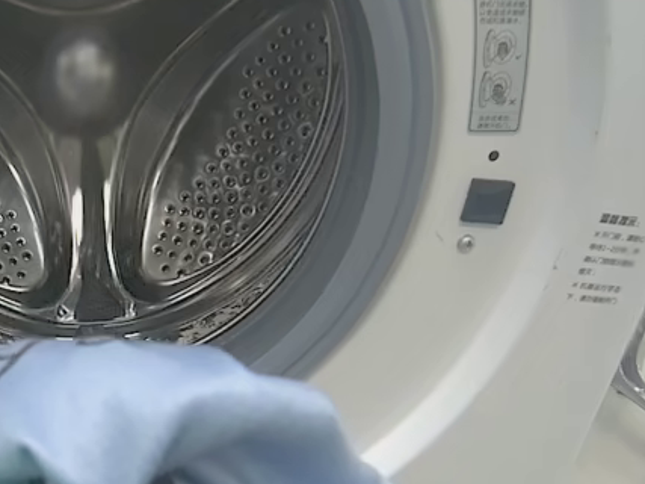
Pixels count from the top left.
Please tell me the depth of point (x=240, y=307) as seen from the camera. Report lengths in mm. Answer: 411 millimeters
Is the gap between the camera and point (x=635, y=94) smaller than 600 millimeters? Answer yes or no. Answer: yes
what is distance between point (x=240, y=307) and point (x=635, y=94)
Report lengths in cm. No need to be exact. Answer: 20 centimeters
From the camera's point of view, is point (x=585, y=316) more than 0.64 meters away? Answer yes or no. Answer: no
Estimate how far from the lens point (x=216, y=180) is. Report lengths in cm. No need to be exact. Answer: 40 centimeters
